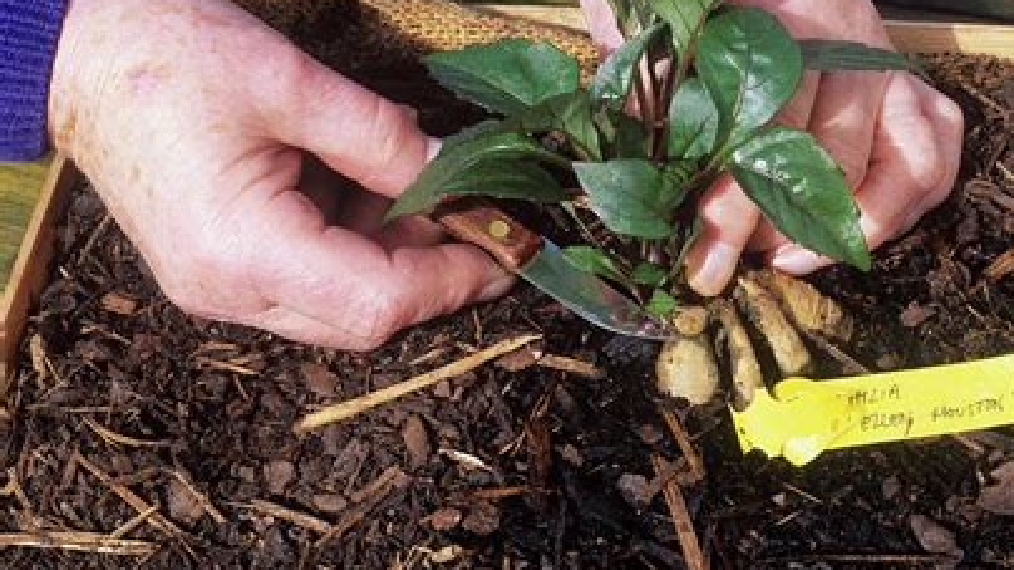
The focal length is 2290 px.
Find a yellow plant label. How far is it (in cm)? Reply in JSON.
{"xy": [927, 400], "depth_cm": 64.3}
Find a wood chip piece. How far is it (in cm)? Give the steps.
Pixel: (410, 385)
Opposite edges: (294, 430), (538, 335)
Size in pixels = √((538 - 294)² + (430 - 335)²) = 262 px
Real size ≈ 7.5 cm
Distance = focal length × real size / size in pixels = 2290 × 7.5 / 262 = 65.6 cm
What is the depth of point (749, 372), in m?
0.640
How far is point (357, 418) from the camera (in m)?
0.657
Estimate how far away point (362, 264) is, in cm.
63.2
